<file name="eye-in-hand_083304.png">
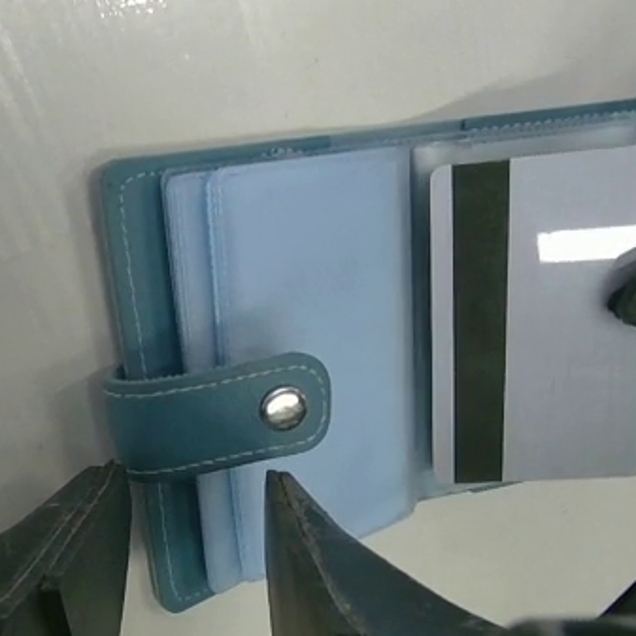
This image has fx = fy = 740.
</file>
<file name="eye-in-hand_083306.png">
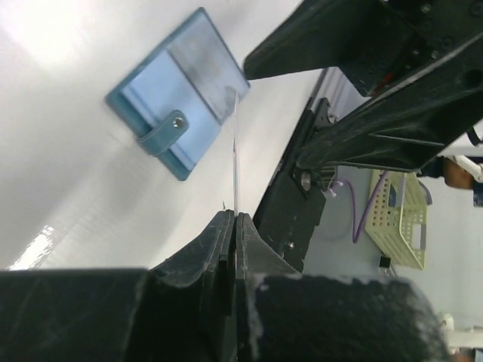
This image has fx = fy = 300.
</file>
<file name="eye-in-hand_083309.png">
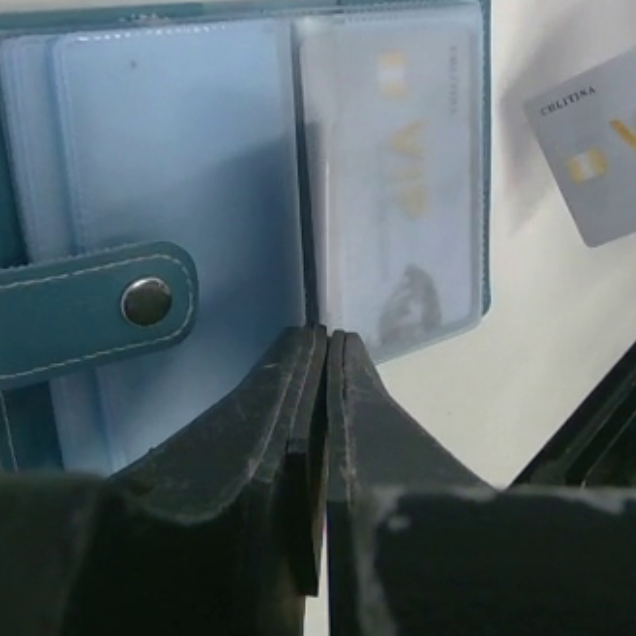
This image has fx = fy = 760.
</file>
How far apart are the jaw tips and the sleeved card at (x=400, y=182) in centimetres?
6.7 cm
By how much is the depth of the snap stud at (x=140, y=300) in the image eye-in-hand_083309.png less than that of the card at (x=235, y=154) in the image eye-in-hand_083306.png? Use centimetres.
20.9 cm
